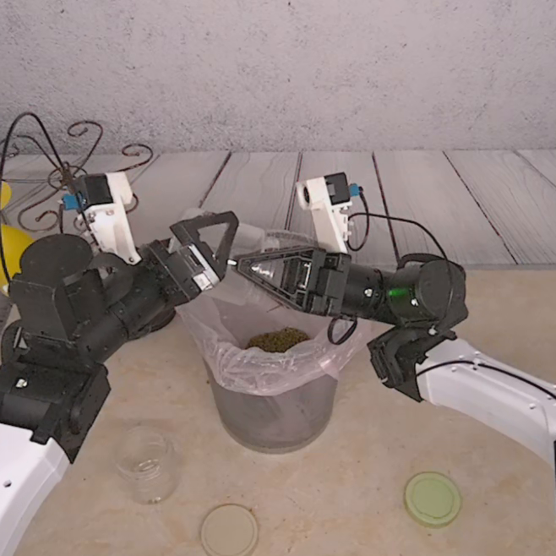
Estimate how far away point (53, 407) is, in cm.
49.3
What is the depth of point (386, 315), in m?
0.678
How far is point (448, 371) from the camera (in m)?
0.639
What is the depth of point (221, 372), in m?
0.787
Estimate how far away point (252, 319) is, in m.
0.980
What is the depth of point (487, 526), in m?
0.908
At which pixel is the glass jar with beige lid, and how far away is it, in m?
(149, 472), 0.867 m
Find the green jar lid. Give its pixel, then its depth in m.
(430, 497), 0.926 m
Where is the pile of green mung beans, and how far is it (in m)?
(287, 337), 1.028 m
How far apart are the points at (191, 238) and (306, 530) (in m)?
0.511
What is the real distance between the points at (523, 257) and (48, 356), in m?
0.998
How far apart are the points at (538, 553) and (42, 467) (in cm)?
70.1
